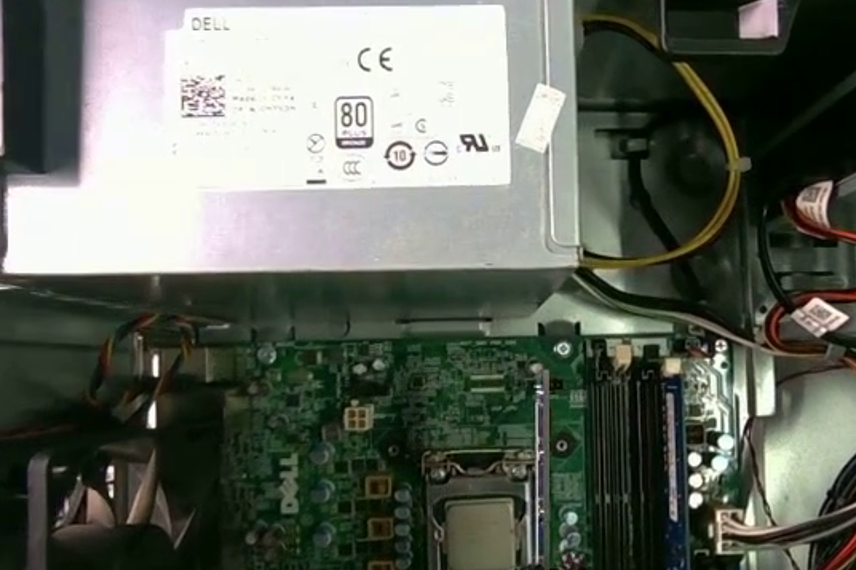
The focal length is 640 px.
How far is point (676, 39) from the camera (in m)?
0.15
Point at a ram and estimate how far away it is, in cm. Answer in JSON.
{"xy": [542, 465], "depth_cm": 27.8}
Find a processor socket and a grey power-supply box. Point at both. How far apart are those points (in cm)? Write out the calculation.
Processor socket: at (481, 534), depth: about 27.6 cm
Grey power-supply box: at (289, 114), depth: about 14.3 cm
Difference across the image: about 14.0 cm
Depth difference = 27.6 - 14.3 = 13.3 cm
Total distance = sqrt(difference across the image^2 + depth difference^2) = sqrt(14.0^2 + 13.3^2) = 19.3 cm
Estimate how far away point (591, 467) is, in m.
0.28
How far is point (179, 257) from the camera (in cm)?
14.2
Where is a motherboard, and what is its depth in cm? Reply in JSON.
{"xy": [321, 482], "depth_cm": 27.6}
